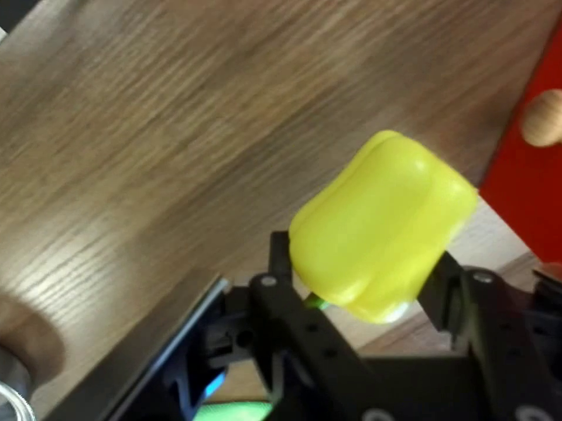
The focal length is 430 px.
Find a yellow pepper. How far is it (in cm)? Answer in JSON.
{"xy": [380, 228], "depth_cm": 14.4}
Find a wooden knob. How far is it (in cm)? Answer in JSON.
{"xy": [559, 117], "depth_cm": 16.9}
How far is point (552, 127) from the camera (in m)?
0.171
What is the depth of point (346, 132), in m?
0.223
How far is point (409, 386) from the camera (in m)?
0.088
